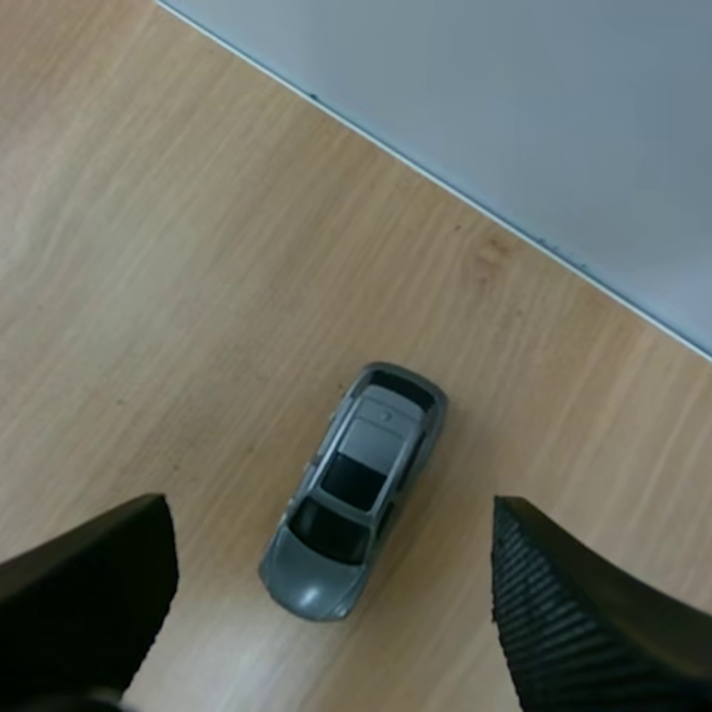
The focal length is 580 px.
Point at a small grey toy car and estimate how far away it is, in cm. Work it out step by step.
Location: (386, 423)
Edges: (293, 611), (411, 373)
Apparent size = sqrt((411 - 293)**2 + (611 - 373)**2) = 266 px
Physical size ~ 6.5 cm
Depth = focal length * physical size / apparent size = 580 * 6.5 / 266 = 14.2 cm
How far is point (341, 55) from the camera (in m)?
0.145
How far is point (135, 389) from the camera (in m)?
0.159
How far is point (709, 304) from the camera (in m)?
0.142
